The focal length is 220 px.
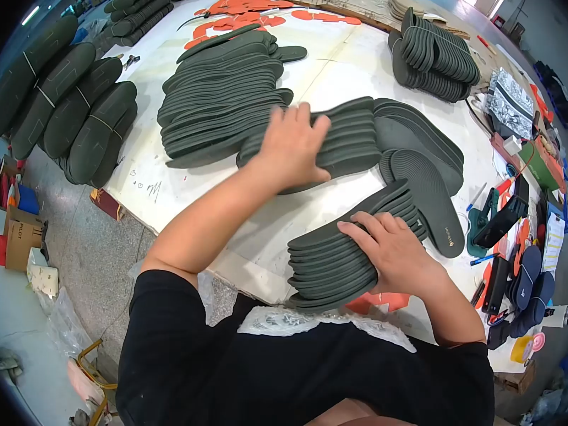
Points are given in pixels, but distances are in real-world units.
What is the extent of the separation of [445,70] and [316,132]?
0.456 meters

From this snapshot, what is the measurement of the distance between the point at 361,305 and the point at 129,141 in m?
0.698

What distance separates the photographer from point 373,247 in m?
0.282

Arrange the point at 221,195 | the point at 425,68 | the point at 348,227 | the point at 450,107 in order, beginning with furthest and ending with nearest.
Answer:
1. the point at 450,107
2. the point at 425,68
3. the point at 348,227
4. the point at 221,195

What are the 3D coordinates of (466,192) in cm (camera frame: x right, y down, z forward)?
(46.7, -5.3, 41.4)

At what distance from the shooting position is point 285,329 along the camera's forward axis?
0.821 feet

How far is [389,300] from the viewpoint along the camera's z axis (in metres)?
0.372

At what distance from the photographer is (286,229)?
0.409 m

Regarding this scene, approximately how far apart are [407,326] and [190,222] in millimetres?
443

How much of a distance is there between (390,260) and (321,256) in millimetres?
98

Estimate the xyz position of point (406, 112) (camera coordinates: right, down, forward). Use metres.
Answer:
(0.270, -0.227, 0.395)

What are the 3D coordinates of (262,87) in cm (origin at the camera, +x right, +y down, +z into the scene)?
(-4.9, -26.2, 40.2)

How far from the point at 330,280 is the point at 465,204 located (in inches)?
16.62

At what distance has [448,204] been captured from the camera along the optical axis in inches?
14.09

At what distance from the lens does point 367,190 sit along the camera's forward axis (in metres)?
0.417

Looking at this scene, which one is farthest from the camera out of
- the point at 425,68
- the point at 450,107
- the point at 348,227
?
the point at 450,107

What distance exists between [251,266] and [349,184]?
0.249 m

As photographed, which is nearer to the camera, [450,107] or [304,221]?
[304,221]

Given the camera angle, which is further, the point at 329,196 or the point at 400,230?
the point at 329,196

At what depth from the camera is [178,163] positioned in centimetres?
36.9

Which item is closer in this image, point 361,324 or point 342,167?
point 361,324

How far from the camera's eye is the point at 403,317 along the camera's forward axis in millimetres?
366

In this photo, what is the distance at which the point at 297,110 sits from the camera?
30.2 cm
